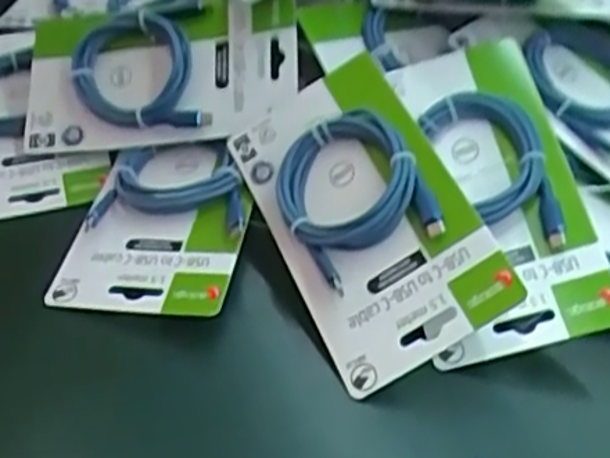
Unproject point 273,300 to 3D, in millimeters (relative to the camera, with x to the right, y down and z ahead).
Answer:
(-18, 41, 465)

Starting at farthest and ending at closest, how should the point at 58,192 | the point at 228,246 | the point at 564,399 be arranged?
the point at 58,192
the point at 228,246
the point at 564,399

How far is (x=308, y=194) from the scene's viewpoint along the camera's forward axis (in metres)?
0.449

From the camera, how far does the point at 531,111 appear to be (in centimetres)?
44.0

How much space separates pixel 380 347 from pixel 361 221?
65mm

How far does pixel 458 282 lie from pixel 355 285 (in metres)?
0.052

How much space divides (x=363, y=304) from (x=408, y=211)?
53 millimetres

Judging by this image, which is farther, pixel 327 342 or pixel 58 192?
pixel 58 192

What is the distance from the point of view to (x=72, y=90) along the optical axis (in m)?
0.509

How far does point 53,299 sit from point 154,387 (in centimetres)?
7.3

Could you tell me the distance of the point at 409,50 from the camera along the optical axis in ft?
1.629

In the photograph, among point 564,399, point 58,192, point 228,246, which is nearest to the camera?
point 564,399

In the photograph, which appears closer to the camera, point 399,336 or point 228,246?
point 399,336

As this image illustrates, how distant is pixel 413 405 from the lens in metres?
0.396

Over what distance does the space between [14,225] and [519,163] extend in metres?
0.295

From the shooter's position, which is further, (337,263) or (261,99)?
(261,99)

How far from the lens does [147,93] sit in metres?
0.522

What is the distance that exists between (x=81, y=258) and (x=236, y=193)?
9.5 centimetres

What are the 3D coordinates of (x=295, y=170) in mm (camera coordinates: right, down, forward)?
(-5, -33, 451)

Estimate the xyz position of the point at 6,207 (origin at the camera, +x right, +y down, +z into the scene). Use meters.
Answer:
(-0.181, -0.013, 0.480)

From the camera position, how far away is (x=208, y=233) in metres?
0.448

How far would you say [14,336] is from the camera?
45.5 centimetres

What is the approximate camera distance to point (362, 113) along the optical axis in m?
0.440
